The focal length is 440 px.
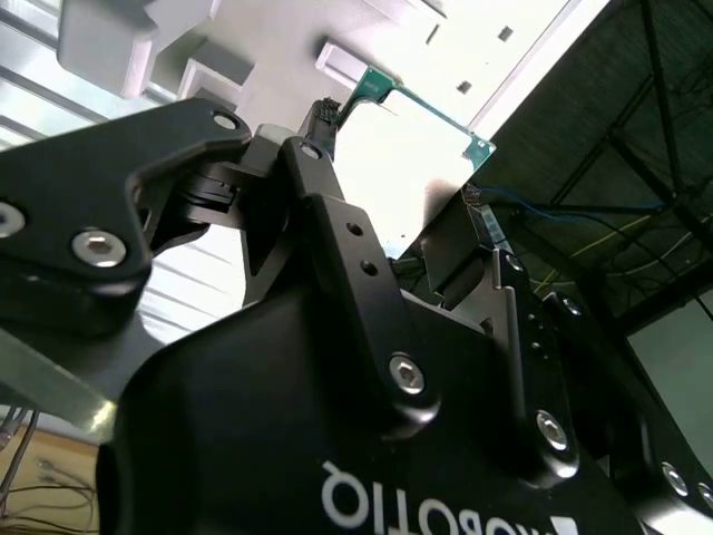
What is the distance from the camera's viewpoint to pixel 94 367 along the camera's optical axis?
6.2 centimetres

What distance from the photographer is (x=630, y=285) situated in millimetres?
1468

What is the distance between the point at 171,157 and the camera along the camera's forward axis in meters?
0.087

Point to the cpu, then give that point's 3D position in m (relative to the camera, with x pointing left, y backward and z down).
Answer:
(428, 140), at (-0.025, -0.147, -0.041)

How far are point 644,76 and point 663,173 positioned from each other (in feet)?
0.947

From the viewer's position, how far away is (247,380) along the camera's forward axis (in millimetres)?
65

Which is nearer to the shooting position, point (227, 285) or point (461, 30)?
point (461, 30)

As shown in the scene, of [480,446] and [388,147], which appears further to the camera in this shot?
[388,147]

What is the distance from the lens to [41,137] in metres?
0.324

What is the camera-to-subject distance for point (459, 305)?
0.132 metres

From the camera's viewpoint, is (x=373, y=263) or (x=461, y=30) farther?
(x=461, y=30)

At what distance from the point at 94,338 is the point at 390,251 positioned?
0.387 ft

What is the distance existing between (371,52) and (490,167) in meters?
0.965

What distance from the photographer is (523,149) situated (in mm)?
1138

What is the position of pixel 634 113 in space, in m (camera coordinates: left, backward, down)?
(-0.682, -1.062, -0.372)

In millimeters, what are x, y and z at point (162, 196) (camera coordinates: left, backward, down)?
(40, -91, -14)

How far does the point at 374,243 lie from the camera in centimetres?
9.2

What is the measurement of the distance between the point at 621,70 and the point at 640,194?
37.9 cm
